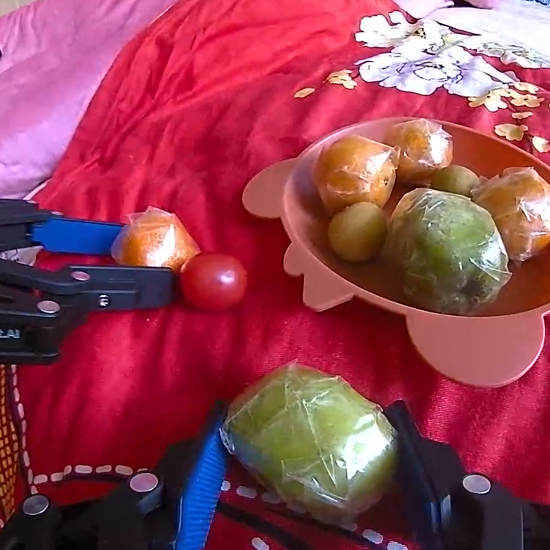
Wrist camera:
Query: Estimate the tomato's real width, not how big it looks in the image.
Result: about 3.0 cm
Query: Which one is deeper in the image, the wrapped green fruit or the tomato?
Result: the tomato
